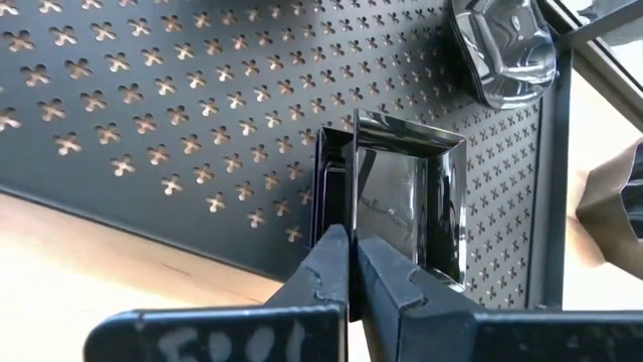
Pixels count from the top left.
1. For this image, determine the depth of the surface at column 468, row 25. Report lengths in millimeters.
about 166 mm
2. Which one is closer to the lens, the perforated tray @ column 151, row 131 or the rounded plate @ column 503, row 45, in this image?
the perforated tray
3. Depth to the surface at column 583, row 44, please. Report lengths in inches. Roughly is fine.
about 10 in
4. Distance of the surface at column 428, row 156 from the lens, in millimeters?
about 136 mm
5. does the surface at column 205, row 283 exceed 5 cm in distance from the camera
yes
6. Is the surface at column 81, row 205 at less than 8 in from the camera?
yes
